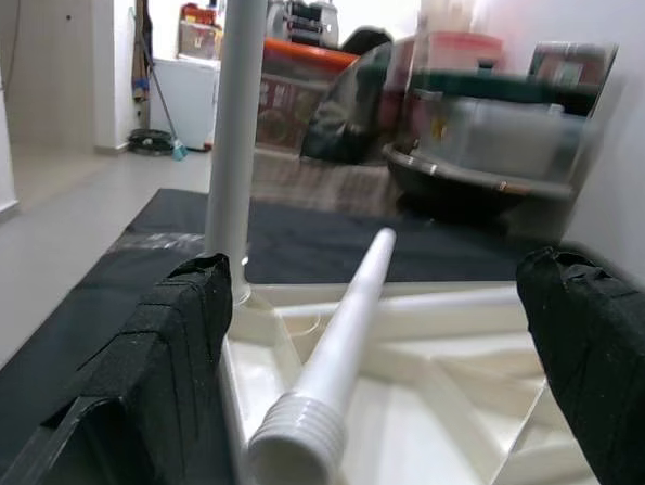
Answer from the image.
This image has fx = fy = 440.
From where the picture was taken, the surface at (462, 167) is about 862 millimeters away.
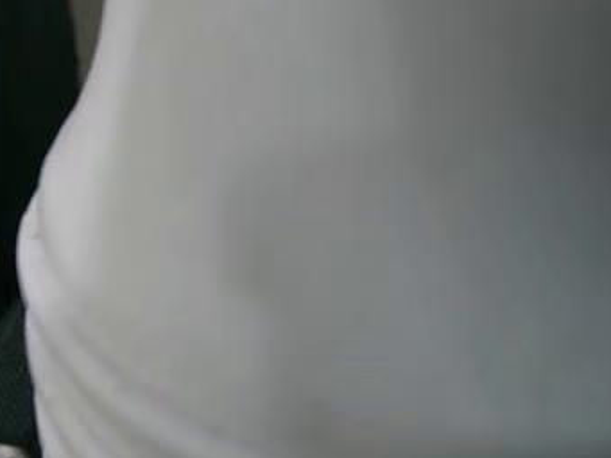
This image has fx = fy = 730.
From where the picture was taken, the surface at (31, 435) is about 67 millimeters away.
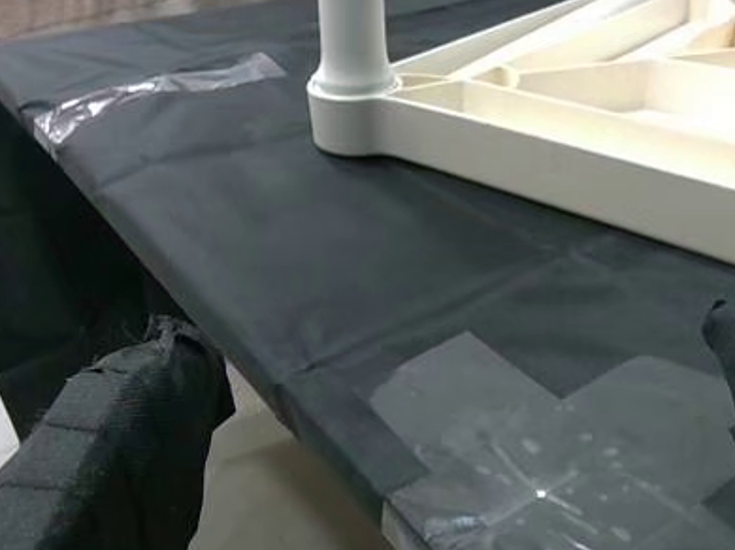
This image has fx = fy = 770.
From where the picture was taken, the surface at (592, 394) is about 265 millimeters away.
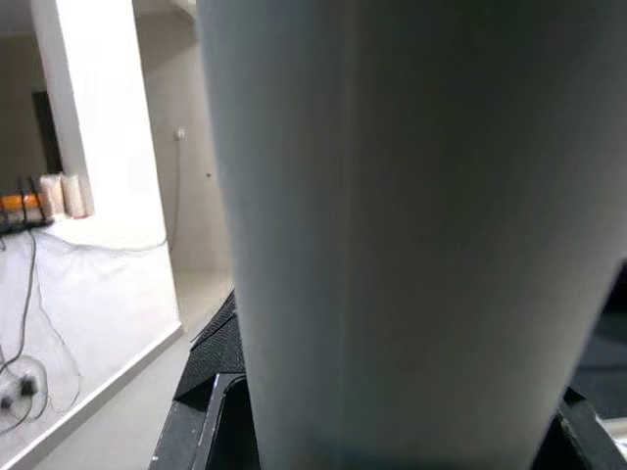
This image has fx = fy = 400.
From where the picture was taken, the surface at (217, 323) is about 79 millimeters away.
